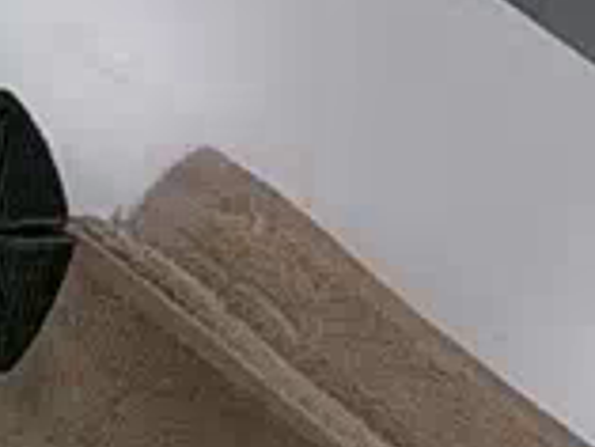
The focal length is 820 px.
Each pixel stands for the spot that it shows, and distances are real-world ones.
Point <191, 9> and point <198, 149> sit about 0.064 m from each other.
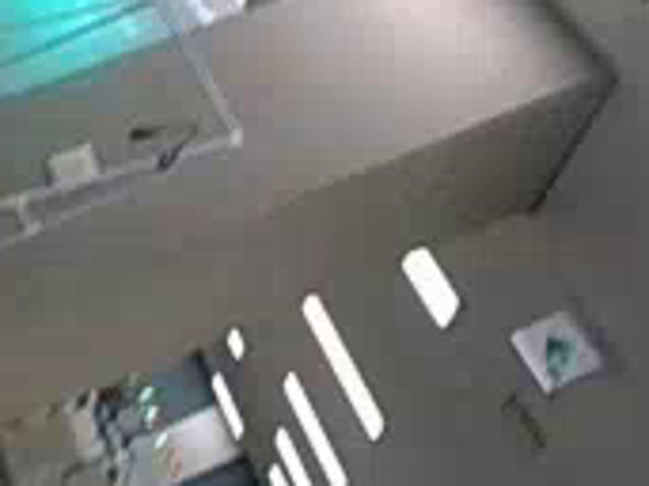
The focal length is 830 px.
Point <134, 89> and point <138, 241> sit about 0.503 m from each other.
